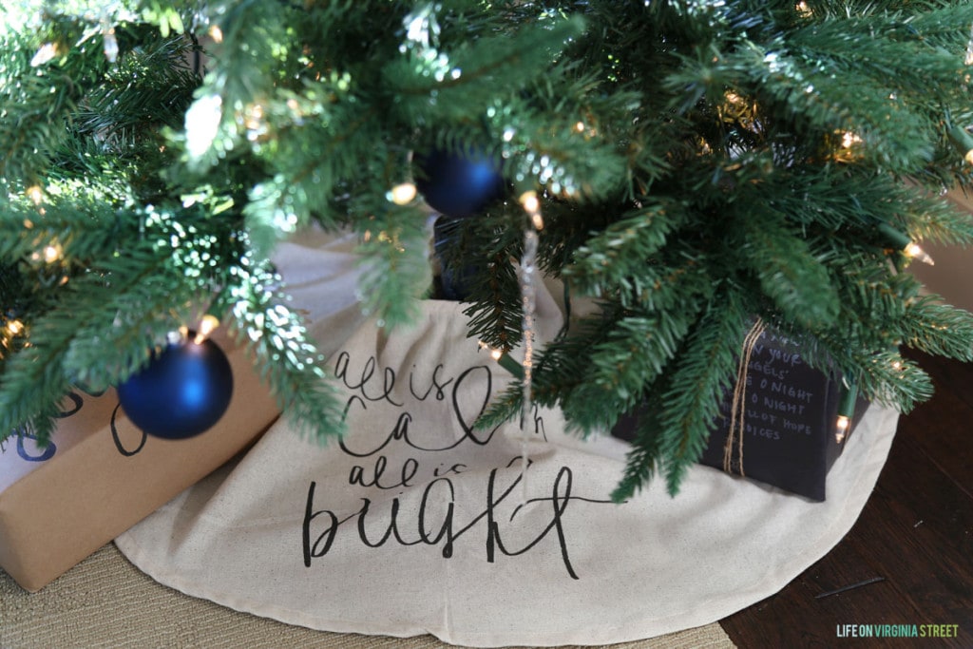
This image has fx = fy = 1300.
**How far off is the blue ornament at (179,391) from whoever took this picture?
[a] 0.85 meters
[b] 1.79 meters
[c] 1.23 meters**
[a] 0.85 meters

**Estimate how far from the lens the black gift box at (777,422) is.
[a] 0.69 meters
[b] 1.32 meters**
[b] 1.32 meters

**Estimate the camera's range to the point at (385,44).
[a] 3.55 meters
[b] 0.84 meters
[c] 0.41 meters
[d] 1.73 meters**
[b] 0.84 meters

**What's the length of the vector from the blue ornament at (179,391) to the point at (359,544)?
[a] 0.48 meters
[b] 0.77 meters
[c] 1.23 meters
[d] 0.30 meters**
[a] 0.48 meters

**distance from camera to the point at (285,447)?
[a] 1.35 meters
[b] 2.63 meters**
[a] 1.35 meters

